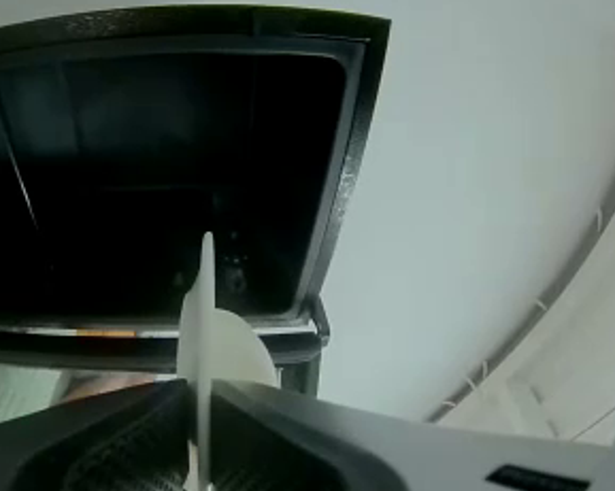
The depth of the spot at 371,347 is 1461 mm.
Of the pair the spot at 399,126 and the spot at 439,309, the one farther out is the spot at 439,309.
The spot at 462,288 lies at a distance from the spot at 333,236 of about 1203 mm.
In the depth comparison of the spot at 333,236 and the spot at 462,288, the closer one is the spot at 333,236.
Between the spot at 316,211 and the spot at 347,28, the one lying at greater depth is the spot at 316,211.
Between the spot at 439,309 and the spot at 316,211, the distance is 1263 mm.
